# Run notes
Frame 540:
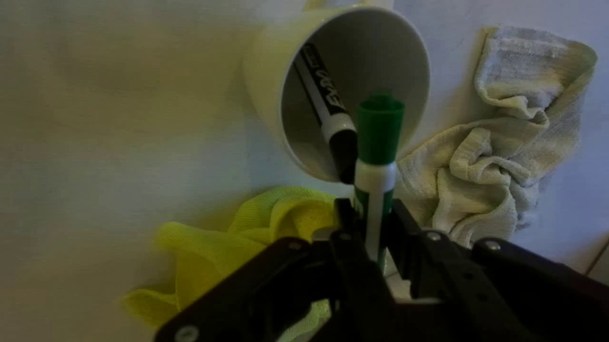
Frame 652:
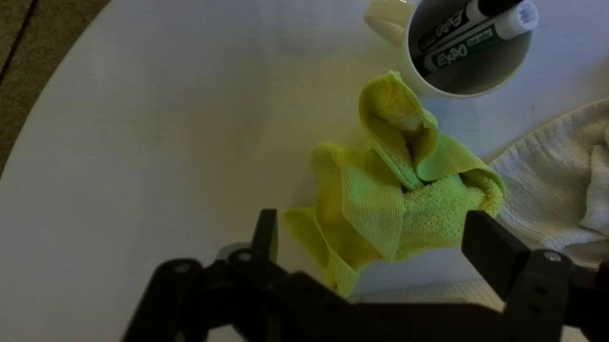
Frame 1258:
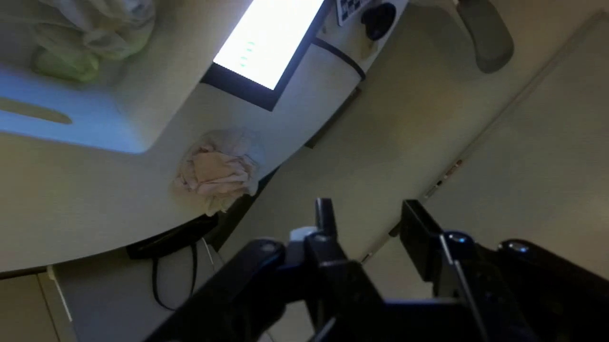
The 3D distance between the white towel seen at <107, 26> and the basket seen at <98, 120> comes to 0.133 metres.
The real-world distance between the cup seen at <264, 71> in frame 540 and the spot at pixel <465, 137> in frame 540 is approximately 0.249 metres.
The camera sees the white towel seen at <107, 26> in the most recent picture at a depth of 0.486 metres.
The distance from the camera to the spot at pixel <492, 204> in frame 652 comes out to 0.286 metres.
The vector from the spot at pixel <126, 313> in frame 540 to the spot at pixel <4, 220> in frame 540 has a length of 0.112 metres.
